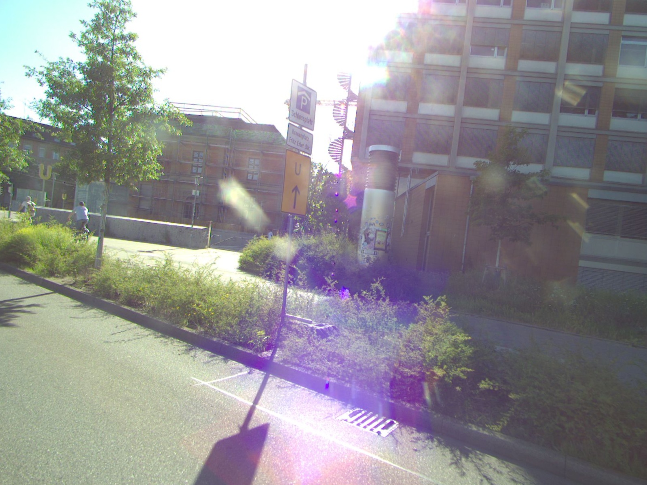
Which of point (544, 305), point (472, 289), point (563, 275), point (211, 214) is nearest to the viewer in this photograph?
point (544, 305)

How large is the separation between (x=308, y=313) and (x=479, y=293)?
784 cm

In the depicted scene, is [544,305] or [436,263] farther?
[436,263]

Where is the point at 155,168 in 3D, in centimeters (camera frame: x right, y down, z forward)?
(-383, -163, 926)

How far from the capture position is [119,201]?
38312mm

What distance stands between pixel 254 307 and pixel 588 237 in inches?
656

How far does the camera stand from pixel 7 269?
9566 mm

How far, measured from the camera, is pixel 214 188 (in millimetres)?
43934

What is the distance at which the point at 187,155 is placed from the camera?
44488 mm

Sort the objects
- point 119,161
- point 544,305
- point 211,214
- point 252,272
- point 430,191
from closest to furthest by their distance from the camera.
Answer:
1. point 119,161
2. point 544,305
3. point 252,272
4. point 430,191
5. point 211,214

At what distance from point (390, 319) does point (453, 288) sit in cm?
951

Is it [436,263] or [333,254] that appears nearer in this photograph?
[333,254]

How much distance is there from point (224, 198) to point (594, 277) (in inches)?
1428

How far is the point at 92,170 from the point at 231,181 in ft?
119

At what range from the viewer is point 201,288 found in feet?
25.0

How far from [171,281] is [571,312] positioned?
8.93 meters

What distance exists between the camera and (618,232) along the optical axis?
1692 cm

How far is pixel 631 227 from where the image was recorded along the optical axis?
19.3 metres

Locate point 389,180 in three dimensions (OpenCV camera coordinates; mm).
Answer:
(1960, -1756, 11791)

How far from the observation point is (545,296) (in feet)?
37.1

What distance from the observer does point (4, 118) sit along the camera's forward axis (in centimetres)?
1611

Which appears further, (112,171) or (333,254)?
(333,254)

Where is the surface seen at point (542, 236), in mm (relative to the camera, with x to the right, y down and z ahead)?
(9595, -256, 17270)
